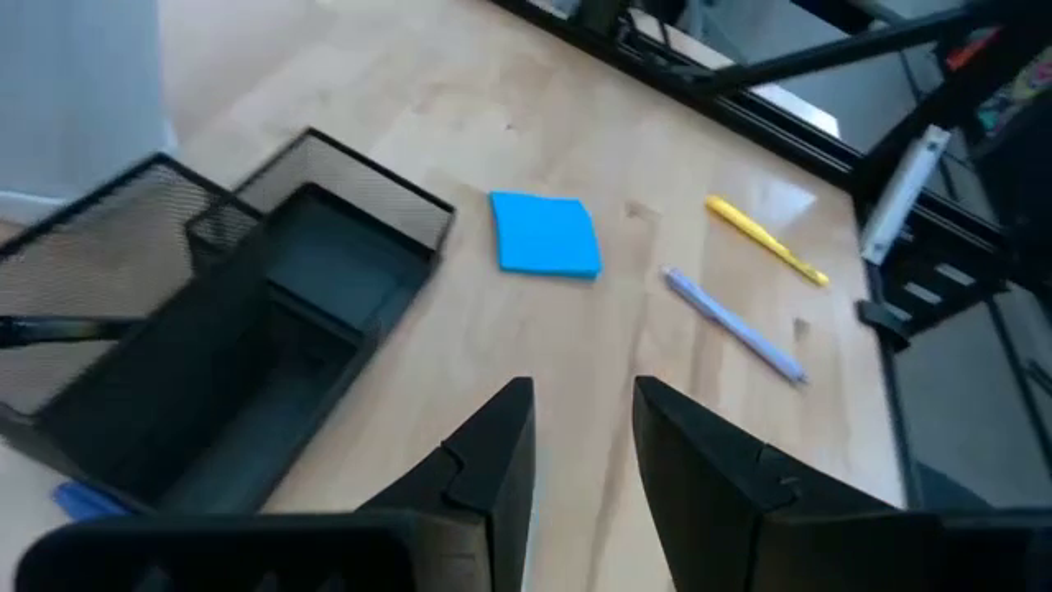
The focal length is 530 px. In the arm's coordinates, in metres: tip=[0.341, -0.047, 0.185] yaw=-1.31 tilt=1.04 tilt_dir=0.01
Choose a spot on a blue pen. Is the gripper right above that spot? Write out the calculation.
Blue pen: at (681, 285)
Where the gripper would land: (396, 565)
Offset right in the picture ≈ 0.192 m
Offset up in the picture ≈ 0.215 m
Picture right, in the arm's axes = (cos(yaw), sin(yaw)) = (cos(-1.31), sin(-1.31)) = (0.258, -0.966)
Picture up, in the arm's axes = (-sin(yaw), cos(yaw)) = (0.966, 0.258)
Move = offset right × picture right + offset up × picture up = 0.192 × (0.258, -0.966) + 0.215 × (0.966, 0.258) = (0.257, -0.130) m
Target = tip + move = (0.341, -0.047) + (0.257, -0.130) = (0.598, -0.177) m
Length of the move = √(0.257² + (-0.130)²) = 0.288 m
Lined up (within 0.02 m)? 0.288 ≥ 0.02, so no
